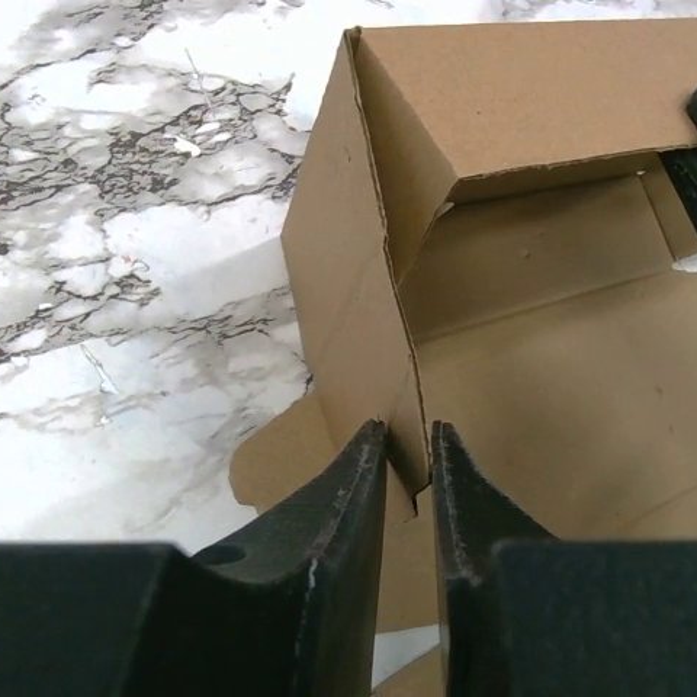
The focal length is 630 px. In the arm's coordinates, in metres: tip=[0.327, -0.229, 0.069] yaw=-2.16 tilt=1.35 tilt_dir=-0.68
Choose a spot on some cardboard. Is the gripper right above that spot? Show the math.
Cardboard: pixel (503, 315)
Going straight down, the gripper lands at: (408, 435)
Offset right in the image ≈ 0.058 m
Offset up in the image ≈ 0.072 m
Image right, in the arm's axes = (cos(yaw), sin(yaw)) = (cos(-2.16), sin(-2.16)) = (-0.556, -0.831)
Image up, in the arm's axes = (-sin(yaw), cos(yaw)) = (0.831, -0.556)
Move = offset right · image right + offset up · image up = 0.058 · (-0.556, -0.831) + 0.072 · (0.831, -0.556) = (0.028, -0.088) m
Target = tip + move = (0.327, -0.229) + (0.028, -0.088) = (0.355, -0.317) m
Length of the move = √(0.028² + (-0.088)²) = 0.092 m
Lined up (within 0.02 m)? 0.092 ≥ 0.02, so no
